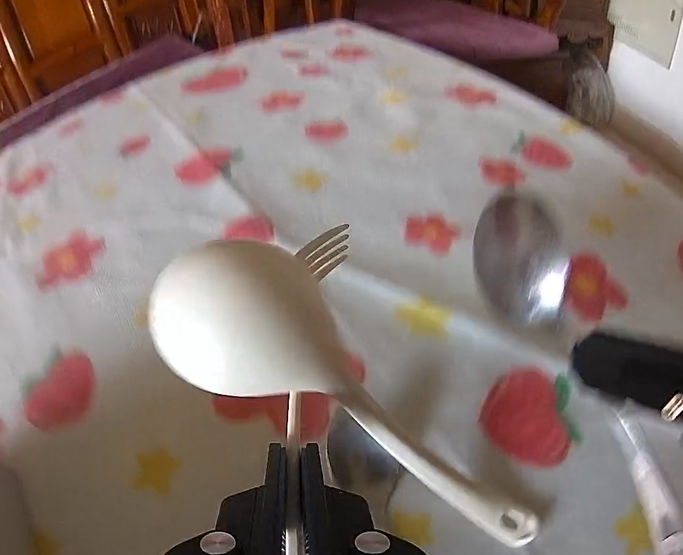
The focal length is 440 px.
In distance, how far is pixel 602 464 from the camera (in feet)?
0.530

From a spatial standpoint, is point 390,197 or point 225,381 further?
point 390,197

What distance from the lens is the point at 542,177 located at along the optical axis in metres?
0.303

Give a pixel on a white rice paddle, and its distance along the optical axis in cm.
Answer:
(244, 326), 11.8 cm

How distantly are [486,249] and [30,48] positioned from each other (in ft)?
3.881

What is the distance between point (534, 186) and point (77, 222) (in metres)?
0.340

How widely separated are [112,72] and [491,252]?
40.89 inches

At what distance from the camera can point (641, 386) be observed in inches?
3.91

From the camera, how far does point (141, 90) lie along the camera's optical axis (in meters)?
0.462

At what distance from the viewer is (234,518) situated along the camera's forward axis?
0.261ft

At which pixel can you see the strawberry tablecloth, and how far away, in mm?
[509, 98], 397 mm

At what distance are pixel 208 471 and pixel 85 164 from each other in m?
0.324

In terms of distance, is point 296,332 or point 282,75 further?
point 282,75

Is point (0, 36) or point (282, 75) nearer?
point (282, 75)

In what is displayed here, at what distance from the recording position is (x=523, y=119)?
1.206 ft

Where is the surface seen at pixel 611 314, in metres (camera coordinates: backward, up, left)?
(-0.218, -0.014, -0.156)

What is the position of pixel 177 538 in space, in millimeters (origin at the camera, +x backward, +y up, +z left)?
(-145, -105, 66)

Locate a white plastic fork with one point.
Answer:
[326, 250]

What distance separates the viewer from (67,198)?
315 mm

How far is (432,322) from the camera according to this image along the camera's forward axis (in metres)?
0.216
